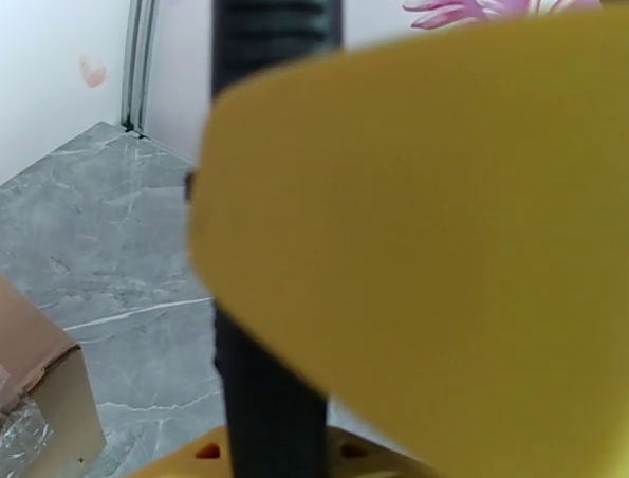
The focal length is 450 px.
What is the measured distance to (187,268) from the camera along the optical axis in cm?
48.2

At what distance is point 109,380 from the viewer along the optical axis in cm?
35.8

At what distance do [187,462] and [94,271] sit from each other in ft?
1.393

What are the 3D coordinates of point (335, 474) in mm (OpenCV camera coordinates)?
(4, 41, 70)

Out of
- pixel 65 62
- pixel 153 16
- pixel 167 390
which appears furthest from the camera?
pixel 153 16

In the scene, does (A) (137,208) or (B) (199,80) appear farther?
(B) (199,80)

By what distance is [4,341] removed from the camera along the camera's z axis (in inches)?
7.49

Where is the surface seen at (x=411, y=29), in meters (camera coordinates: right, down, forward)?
(0.121, -0.251, 0.485)

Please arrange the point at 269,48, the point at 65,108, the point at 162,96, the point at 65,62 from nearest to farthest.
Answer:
1. the point at 269,48
2. the point at 65,62
3. the point at 65,108
4. the point at 162,96

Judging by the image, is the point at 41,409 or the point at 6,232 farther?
the point at 6,232

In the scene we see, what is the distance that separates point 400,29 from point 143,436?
0.517 meters

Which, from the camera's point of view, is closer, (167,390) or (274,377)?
(274,377)

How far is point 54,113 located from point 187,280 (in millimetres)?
316

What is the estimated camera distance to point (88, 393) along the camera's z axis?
0.797ft

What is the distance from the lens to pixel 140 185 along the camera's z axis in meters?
0.556

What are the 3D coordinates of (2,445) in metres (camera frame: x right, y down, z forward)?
(-0.156, 0.108, 0.162)

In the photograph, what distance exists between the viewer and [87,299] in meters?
0.409

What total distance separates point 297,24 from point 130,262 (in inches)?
18.40

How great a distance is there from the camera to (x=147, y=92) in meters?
0.658

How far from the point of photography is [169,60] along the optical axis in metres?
0.616

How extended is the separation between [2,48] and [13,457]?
17.39 inches

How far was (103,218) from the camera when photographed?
0.495 metres

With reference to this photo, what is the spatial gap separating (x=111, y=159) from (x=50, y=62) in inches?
6.65
